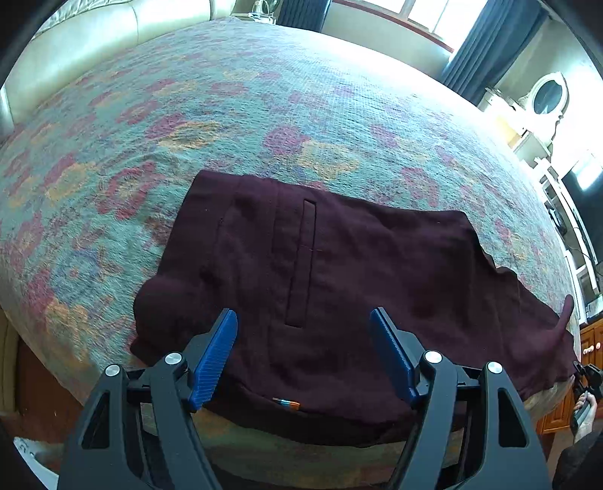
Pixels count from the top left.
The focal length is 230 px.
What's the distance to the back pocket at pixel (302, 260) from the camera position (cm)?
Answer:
I'd say 16.8 centimetres.
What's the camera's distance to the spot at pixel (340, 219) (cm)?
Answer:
The depth is 19.7 centimetres.
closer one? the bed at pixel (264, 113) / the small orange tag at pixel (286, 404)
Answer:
The small orange tag is nearer.
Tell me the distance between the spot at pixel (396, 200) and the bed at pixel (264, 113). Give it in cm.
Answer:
roughly 22.4 centimetres
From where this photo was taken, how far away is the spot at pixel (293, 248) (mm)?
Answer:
171 millimetres or so.
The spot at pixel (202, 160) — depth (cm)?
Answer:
The depth is 22.2 centimetres.
